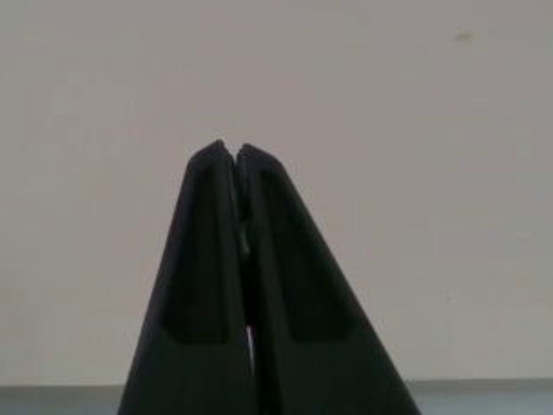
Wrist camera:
Q: How far back from the lens is point x=523, y=120?
A: 451 mm, roughly.
Q: Please give distance of point x=274, y=131 from point x=309, y=80.
A: About 67 mm, straight-line.
Q: What's the distance to point x=309, y=80 from the camera position?
A: Around 460 mm.
Q: Which is at less depth: point x=543, y=386 or point x=104, y=64?
A: That would be point x=543, y=386.
Q: Please give distance of point x=104, y=64 from point x=543, y=386.
A: Estimated: 361 mm.
Q: hey which is further back, point x=15, y=269 or point x=274, y=131
A: Point x=274, y=131 sits farther back.
Q: Point x=292, y=104 is how far from the camera?
A: Around 440 mm.
Q: Give the 3D distance separating point x=15, y=269 and point x=292, y=104.
A: roughly 228 mm
